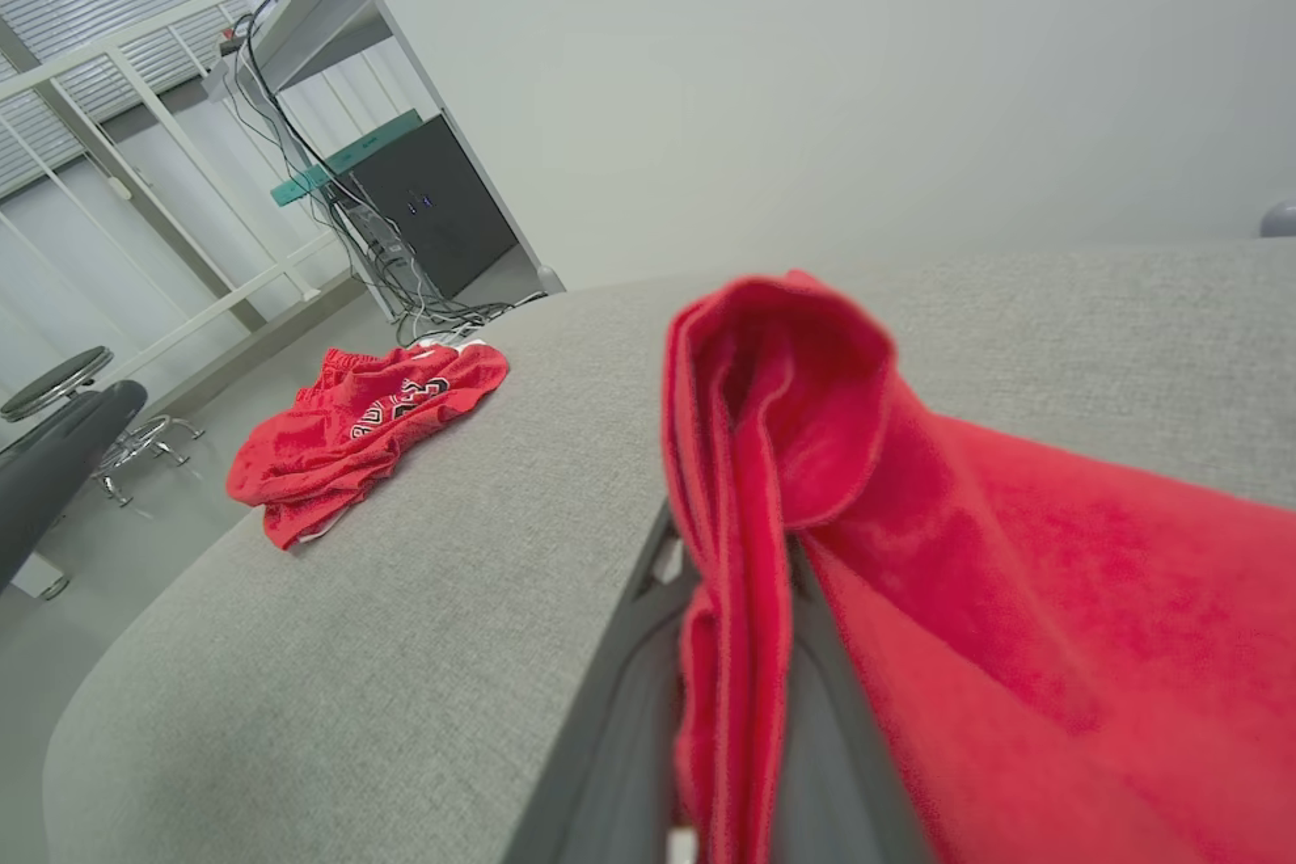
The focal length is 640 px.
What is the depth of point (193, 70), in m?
2.213
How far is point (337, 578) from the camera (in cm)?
32.1
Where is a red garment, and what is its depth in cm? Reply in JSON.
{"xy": [1142, 650], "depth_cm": 13.5}
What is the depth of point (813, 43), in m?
0.569
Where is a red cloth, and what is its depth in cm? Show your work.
Location: (408, 397)
Endpoints: (250, 505), (440, 346)
Size in the image = √((440 − 250)² + (505 − 346)²) = 248 px
Physical size ≈ 15.2 cm
Distance from the camera = focal length × physical size / size in the image = 640 × 15.2 / 248 = 39.2 cm
